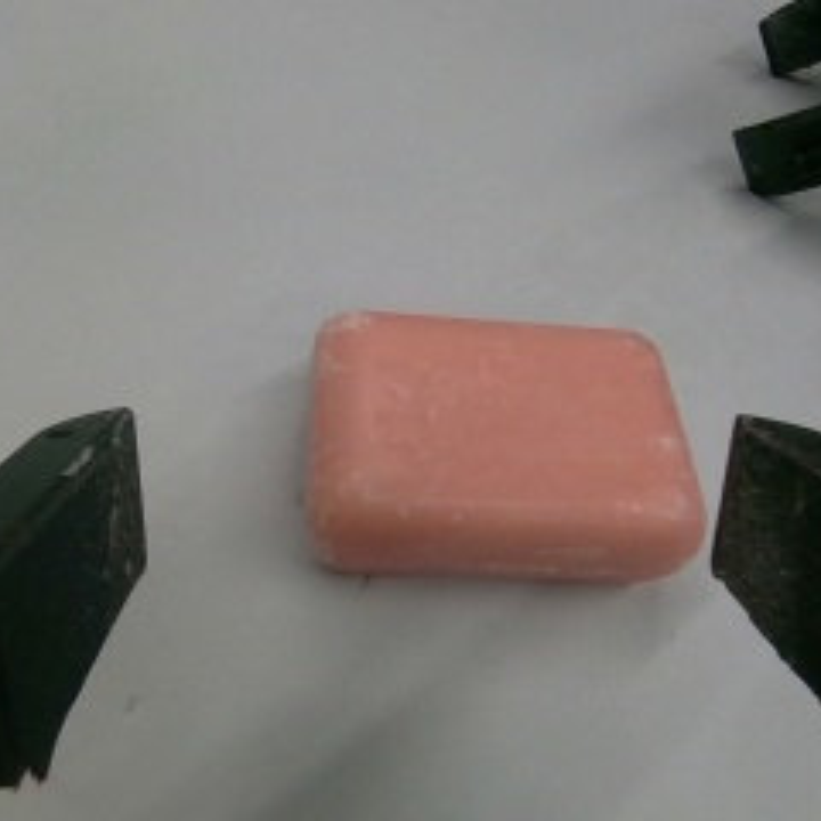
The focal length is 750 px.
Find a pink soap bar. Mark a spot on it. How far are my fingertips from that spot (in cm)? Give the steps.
Where the fingertips would meet: at (419, 460), depth ≈ 11.4 cm
Pink soap bar: at (501, 449), depth ≈ 14.3 cm
Forward = object depth − fingertip depth = 14.3 − 11.4 = 2.9 cm
Right of the fingertips ≈ 1.8 cm
Down from the fingertips ≈ 0.0 cm
Total distance = √(forward² + right² + down²) = √(2.9² + 1.8² + 0.0²) = 3.4 cm
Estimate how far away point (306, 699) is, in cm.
14.1
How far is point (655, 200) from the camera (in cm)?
23.7
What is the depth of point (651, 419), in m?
0.15
